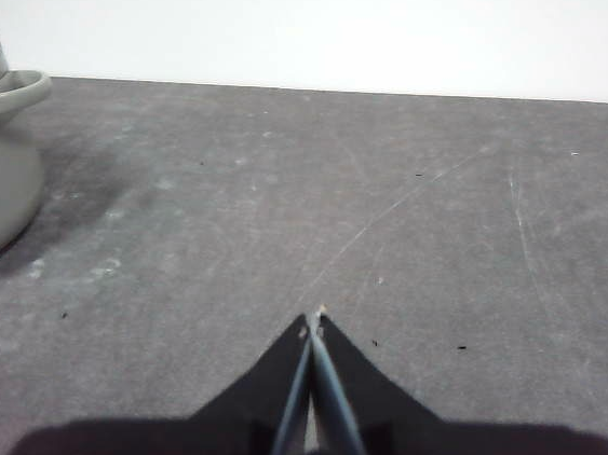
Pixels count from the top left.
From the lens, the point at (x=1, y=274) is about 344 mm away.
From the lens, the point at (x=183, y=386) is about 265 mm away.
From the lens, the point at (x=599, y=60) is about 693 mm away.
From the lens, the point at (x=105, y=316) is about 311 mm away.
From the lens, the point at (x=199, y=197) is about 447 mm away.
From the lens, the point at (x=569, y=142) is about 580 mm away.
